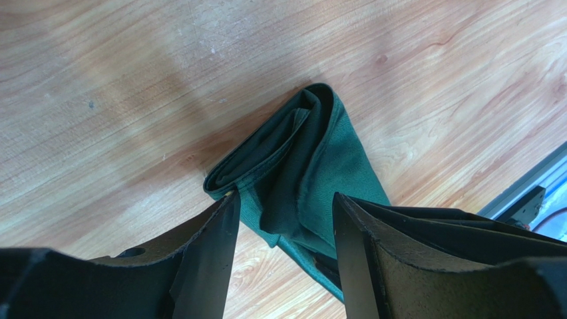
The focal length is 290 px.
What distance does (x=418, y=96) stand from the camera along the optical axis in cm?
21.9

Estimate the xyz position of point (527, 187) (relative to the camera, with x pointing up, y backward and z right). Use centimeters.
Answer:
(-3.7, -40.8, 34.4)

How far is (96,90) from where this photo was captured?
12.0 cm

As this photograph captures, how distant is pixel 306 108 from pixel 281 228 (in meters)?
0.072

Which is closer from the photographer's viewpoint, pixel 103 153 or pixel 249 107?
pixel 103 153

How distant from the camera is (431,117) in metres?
0.238

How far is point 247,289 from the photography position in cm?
22.0

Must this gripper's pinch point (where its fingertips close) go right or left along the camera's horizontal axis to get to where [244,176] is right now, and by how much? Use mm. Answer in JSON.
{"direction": "left", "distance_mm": 23}

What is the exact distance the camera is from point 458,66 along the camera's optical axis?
22.6cm

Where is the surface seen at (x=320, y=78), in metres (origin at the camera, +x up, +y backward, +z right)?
(0.050, -0.170, 0.019)

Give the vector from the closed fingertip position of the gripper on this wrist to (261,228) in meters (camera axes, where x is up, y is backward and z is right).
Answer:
(-0.020, -0.019, -0.014)

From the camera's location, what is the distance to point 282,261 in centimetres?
22.6

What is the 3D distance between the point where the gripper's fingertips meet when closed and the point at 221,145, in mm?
46

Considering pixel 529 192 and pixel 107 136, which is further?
pixel 529 192

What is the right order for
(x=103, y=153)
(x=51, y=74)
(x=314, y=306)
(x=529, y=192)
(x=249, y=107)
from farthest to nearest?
1. (x=529, y=192)
2. (x=314, y=306)
3. (x=249, y=107)
4. (x=103, y=153)
5. (x=51, y=74)

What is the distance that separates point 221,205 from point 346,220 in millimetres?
52

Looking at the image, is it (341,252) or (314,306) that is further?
(314,306)

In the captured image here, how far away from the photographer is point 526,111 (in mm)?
314

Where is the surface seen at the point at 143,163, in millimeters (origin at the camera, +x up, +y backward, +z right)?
(-1, -143, -72)

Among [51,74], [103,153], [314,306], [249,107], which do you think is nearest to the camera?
[51,74]

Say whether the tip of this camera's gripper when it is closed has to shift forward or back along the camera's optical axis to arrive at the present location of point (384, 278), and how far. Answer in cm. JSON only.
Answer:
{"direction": "back", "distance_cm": 7.9}

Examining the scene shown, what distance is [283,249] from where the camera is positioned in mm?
215

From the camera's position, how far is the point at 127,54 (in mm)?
120

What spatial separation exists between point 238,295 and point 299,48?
0.181 meters

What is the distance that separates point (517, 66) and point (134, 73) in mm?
321

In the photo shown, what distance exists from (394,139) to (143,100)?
0.179 metres

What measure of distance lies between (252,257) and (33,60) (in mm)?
163
